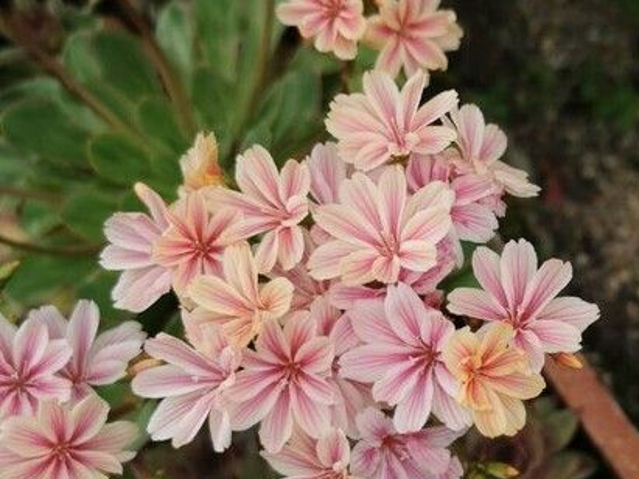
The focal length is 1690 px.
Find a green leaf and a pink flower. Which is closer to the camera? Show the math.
Green leaf: at (216, 24), depth ≈ 55.8 cm
Pink flower: at (526, 300), depth ≈ 39.9 cm
Comparison: 39.9 < 55.8
Closer: pink flower
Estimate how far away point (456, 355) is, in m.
0.39
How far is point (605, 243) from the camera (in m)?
0.67
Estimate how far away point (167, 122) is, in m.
0.52
